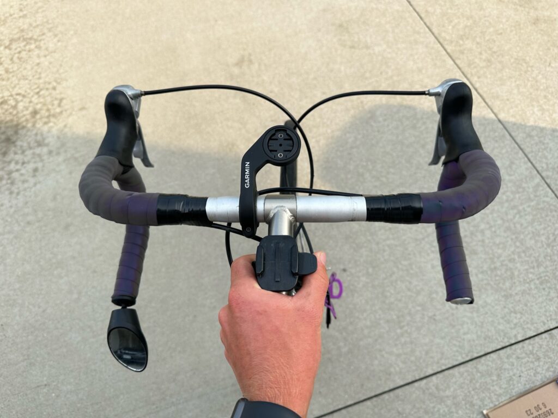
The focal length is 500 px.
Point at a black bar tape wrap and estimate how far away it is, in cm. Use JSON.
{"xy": [394, 208], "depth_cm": 44.6}
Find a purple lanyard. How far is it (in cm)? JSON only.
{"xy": [332, 293], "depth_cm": 80.5}
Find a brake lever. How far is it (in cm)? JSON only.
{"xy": [438, 130], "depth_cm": 57.8}
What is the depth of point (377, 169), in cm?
89.1
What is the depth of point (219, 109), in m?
0.958
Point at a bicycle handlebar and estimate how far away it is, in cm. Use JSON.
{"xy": [400, 208], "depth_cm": 44.5}
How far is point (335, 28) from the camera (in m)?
1.026
